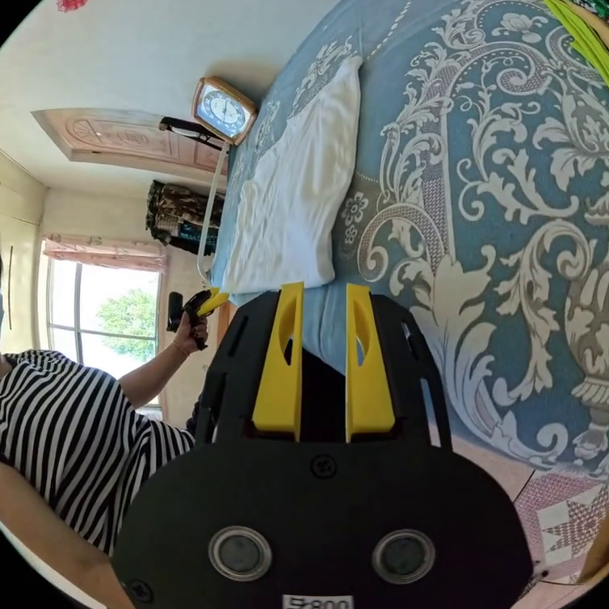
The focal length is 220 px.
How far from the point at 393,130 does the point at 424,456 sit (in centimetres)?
28.2

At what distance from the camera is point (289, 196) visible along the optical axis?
15.71 inches

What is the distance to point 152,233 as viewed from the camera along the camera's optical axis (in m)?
2.37

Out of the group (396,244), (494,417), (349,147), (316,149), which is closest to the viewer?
(494,417)

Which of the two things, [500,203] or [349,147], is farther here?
[349,147]

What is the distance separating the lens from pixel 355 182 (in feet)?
0.80

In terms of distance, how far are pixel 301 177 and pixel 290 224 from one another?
87mm

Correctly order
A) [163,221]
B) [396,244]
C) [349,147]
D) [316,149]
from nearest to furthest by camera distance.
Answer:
[396,244] → [349,147] → [316,149] → [163,221]

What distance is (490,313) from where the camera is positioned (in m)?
0.11

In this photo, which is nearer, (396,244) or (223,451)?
(223,451)

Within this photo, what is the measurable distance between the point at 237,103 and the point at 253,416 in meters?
1.39

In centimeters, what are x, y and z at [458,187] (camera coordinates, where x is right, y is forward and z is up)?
(11.5, 13.1, 8.8)

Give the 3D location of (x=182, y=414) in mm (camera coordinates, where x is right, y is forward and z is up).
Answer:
(-2235, 3509, -1994)

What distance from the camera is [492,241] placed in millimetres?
110

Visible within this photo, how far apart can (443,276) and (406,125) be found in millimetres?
170

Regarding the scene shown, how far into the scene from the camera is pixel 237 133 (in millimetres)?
1124

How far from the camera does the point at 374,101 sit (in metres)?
0.22

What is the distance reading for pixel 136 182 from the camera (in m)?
2.20

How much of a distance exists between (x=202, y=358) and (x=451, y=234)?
407.5 cm

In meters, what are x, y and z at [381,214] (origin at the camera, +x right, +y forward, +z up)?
(0.076, 0.204, 0.089)

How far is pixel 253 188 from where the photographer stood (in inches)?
26.28

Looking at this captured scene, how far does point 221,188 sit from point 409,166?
112.46 inches

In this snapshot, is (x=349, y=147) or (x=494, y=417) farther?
(x=349, y=147)
